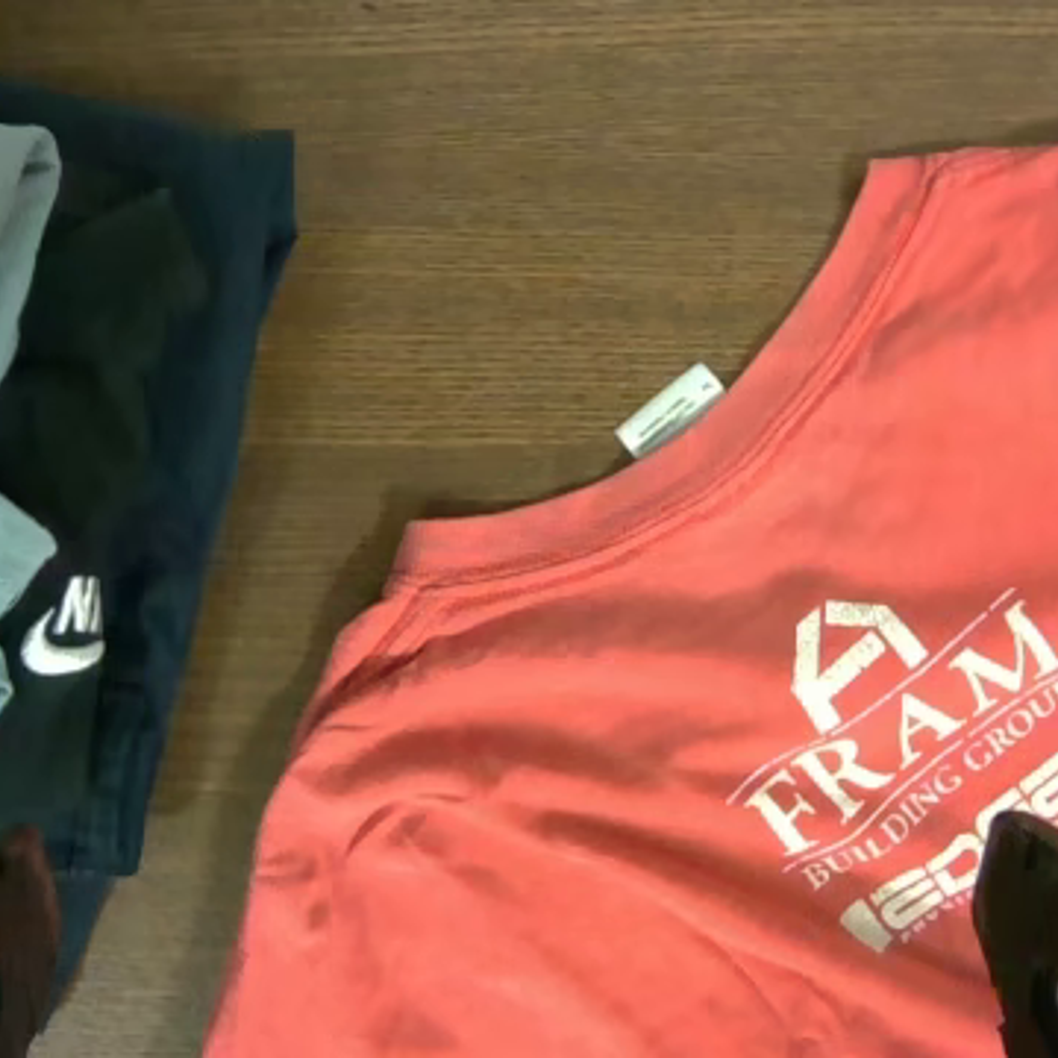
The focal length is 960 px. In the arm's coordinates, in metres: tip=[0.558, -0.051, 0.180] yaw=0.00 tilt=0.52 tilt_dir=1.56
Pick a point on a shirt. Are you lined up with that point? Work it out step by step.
Shirt: pixel (1027, 568)
Where the gripper would land: (511, 684)
Offset right in the image ~ 0.151 m
Offset up in the image ~ 0.035 m
Image right, in the arm's axes = (cos(yaw), sin(yaw)) = (cos(0.00), sin(0.00)) = (1.000, 0.000)
Image up, in the arm's axes = (-sin(yaw), cos(yaw)) = (0.000, 1.000)
Move = offset right * image right + offset up * image up = 0.151 * (1.000, 0.000) + 0.035 * (0.000, 1.000) = (0.151, 0.035) m
Target = tip + move = (0.558, -0.051) + (0.151, 0.035) = (0.709, -0.016) m
Distance to move = sqrt(0.151**2 + 0.035**2) = 0.155 m
Lined up (within 0.02 m)? 0.155 >= 0.02, so no
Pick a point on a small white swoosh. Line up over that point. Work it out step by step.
Small white swoosh: pixel (54, 659)
Where the gripper would land: (511, 684)
Offset right in the image ~ -0.114 m
Offset up in the image ~ 0.009 m
Image right, in the arm's axes = (cos(yaw), sin(yaw)) = (cos(0.00), sin(0.00)) = (1.000, 0.000)
Image up, in the arm's axes = (-sin(yaw), cos(yaw)) = (0.000, 1.000)
Move = offset right * image right + offset up * image up = -0.114 * (1.000, 0.000) + 0.009 * (0.000, 1.000) = (-0.114, 0.009) m
Target = tip + move = (0.558, -0.051) + (-0.114, 0.009) = (0.444, -0.042) m
Distance to move = sqrt((-0.114)**2 + 0.009**2) = 0.114 m
Lined up before moving (within 0.02 m)? 0.114 >= 0.02, so no
